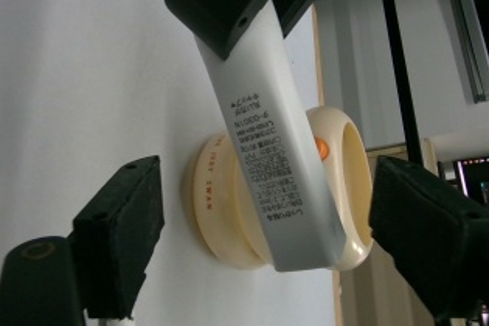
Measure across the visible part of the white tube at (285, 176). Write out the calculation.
Real size ≈ 6.5 cm
Edge pixels: (240, 39), (316, 267)
Size in pixels = √((316 - 240)² + (267 - 39)²) = 240 px
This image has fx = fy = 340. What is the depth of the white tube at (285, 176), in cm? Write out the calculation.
Distance from the camera = focal length · real size / size in pixels = 340 · 6.5 / 240 = 9.2 cm
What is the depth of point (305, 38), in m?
0.512
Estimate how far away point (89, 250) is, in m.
0.068
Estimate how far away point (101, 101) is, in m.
0.175
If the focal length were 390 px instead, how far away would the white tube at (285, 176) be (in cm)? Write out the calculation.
Distance from the camera = focal length · real size / size in pixels = 390 · 6.5 / 240 = 10.6 cm
